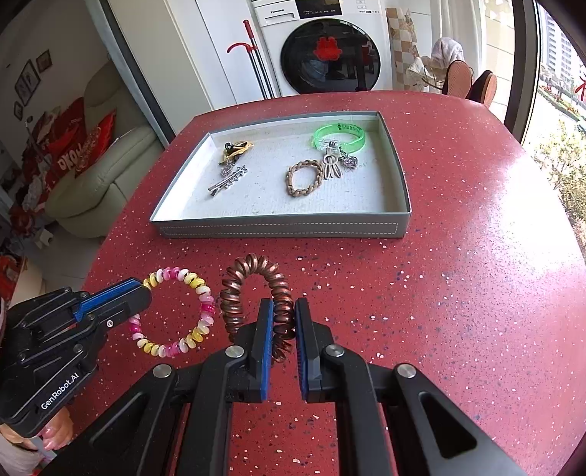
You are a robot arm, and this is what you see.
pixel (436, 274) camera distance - 18.4cm
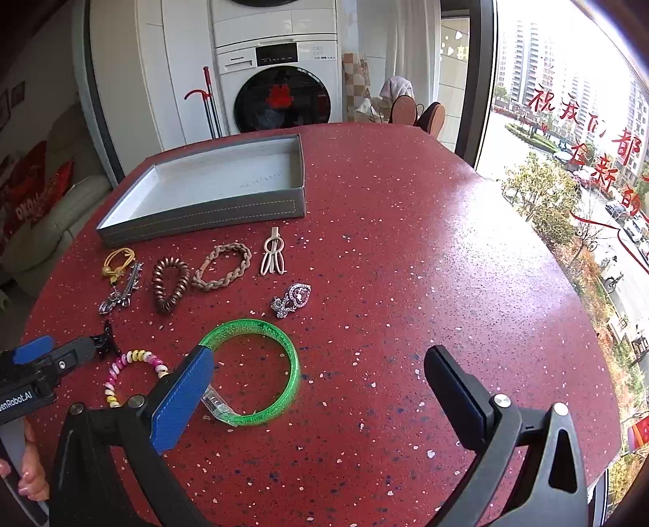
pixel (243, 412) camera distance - 13.8cm
